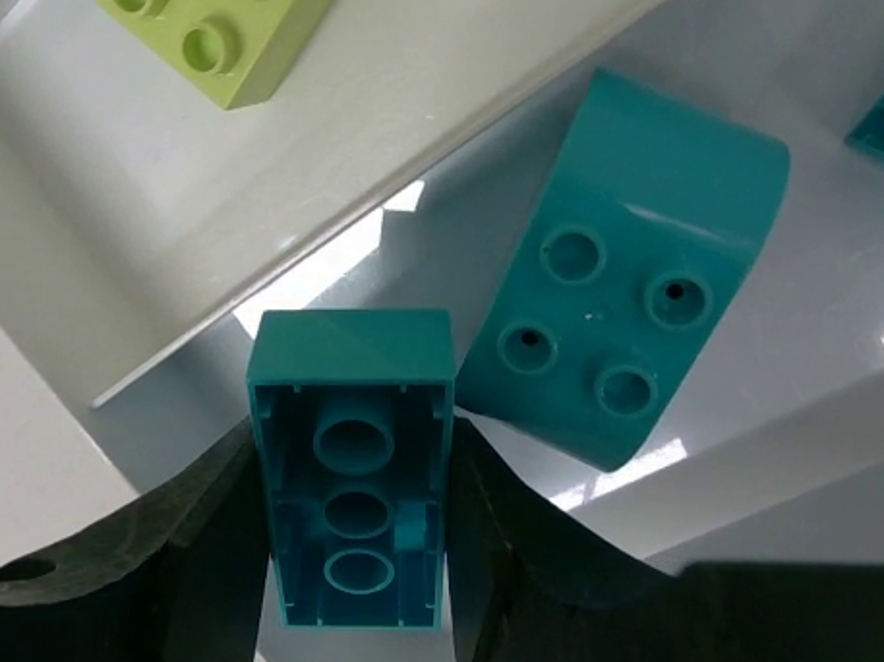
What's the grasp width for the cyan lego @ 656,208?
30 millimeters.
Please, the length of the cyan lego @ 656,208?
56 millimeters.
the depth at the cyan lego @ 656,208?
107 millimeters.
